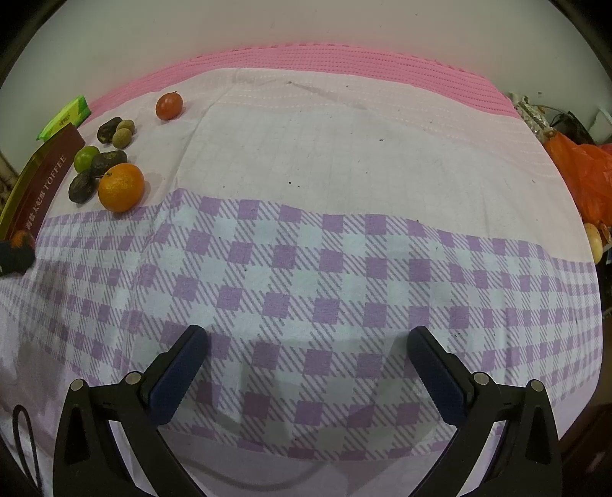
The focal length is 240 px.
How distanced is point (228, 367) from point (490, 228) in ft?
0.660

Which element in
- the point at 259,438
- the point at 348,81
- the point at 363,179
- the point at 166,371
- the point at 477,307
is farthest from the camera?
the point at 348,81

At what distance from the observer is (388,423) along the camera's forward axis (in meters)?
0.094

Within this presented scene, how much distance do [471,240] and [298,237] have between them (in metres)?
0.120

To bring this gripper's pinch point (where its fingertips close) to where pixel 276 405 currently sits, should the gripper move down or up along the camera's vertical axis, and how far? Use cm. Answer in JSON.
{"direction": "down", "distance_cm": 3.5}

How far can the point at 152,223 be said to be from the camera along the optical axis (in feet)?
0.452

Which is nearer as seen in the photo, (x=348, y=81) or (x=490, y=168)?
(x=490, y=168)

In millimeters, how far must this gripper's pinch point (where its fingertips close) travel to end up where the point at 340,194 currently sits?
84

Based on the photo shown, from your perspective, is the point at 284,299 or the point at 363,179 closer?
the point at 284,299

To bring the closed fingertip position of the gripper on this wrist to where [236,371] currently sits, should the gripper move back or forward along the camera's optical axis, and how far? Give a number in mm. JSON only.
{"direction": "back", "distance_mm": 24}

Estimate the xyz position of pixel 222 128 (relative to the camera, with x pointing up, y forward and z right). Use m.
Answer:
(0.116, 0.175, -0.075)

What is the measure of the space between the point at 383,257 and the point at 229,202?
0.099m

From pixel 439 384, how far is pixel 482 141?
266 mm

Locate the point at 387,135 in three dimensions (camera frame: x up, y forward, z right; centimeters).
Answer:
(10.8, 17.5, 6.9)

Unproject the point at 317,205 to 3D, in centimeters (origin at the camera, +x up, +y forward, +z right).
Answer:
(3.4, 14.4, 0.6)

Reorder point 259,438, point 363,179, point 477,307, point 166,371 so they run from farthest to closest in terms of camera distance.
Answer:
point 363,179 > point 477,307 > point 259,438 > point 166,371

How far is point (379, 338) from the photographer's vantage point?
0.369 ft

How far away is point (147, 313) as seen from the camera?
102 mm

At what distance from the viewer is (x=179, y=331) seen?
0.107 meters

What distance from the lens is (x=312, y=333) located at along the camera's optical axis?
11.4cm

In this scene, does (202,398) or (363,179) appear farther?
(363,179)

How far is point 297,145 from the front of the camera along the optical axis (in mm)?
167

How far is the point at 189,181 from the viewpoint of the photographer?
13.8 centimetres

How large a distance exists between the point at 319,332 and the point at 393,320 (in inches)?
1.55

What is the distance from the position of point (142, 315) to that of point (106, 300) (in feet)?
0.176

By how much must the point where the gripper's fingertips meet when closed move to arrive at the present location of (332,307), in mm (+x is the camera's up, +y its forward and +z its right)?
(12, -10, 12)

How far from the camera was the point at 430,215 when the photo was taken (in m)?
0.143
